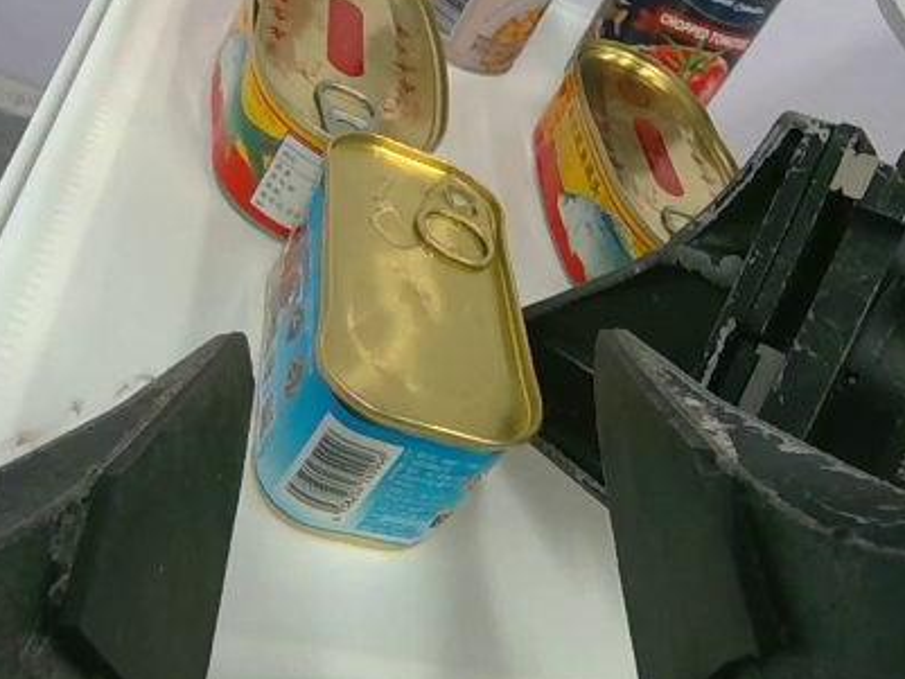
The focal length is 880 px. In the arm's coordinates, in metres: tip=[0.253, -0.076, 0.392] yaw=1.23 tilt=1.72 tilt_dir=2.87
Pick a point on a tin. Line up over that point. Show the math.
Tin: at (398, 375)
Spot straight below the gripper: (268, 565)
Offset right in the picture ~ 0.008 m
Offset up in the picture ~ 0.019 m
Picture right, in the arm's axes = (cos(yaw), sin(yaw)) = (cos(1.23), sin(1.23)) = (0.334, 0.942)
Picture up, in the arm's axes = (-sin(yaw), cos(yaw)) = (-0.942, 0.334)
Move = offset right * picture right + offset up * picture up = 0.008 * (0.334, 0.942) + 0.019 * (-0.942, 0.334) = (-0.015, 0.014) m
Target = tip + move = (0.253, -0.076) + (-0.015, 0.014) = (0.238, -0.062) m
Distance to move = sqrt((-0.015)**2 + 0.014**2) = 0.021 m
Lined up before moving (within 0.02 m)? 0.021 >= 0.02, so no
